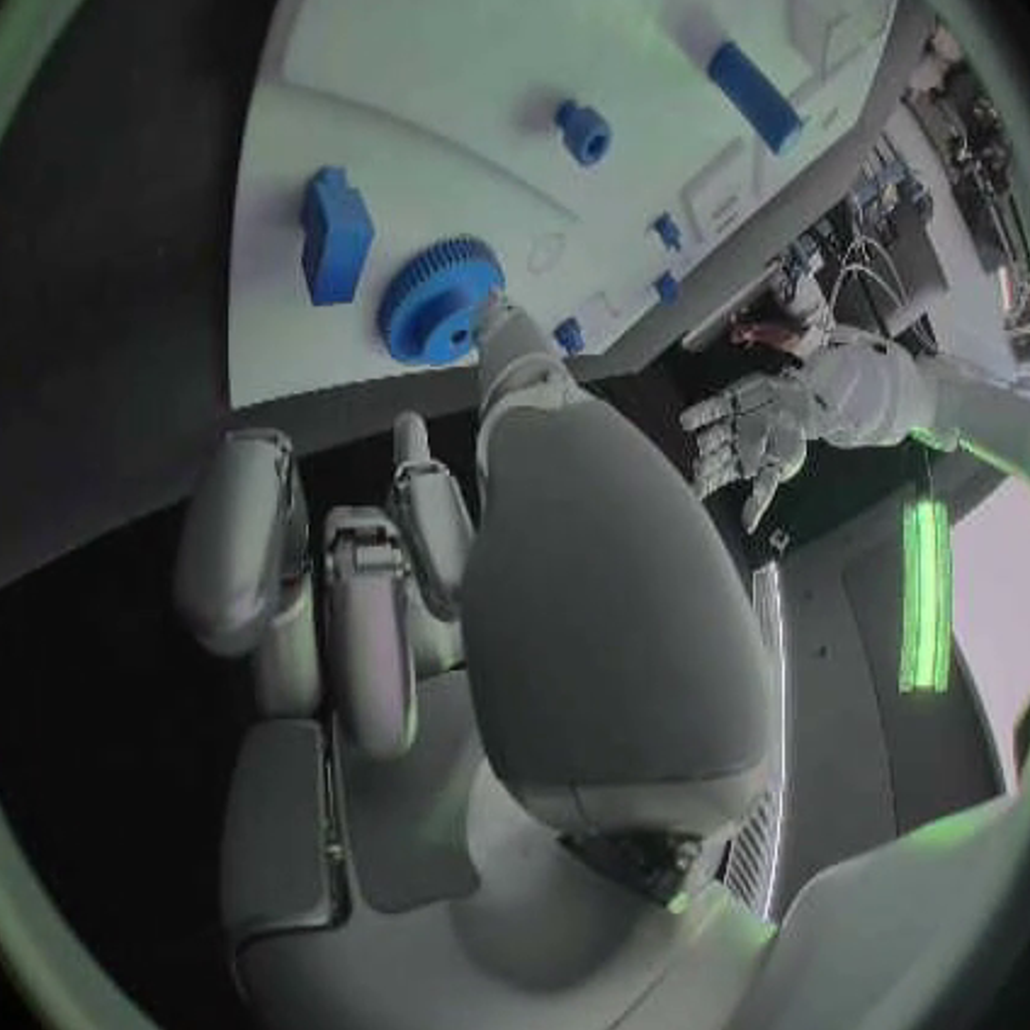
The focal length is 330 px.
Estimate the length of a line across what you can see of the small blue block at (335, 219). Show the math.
Actual size ≈ 3.2 cm
Opposite edges: (333, 168), (340, 304)
Size in pixels = √((340 - 333)² + (304 - 168)²) = 136 px
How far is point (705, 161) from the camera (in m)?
0.142
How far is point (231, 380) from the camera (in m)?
0.108
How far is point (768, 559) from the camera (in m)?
2.309
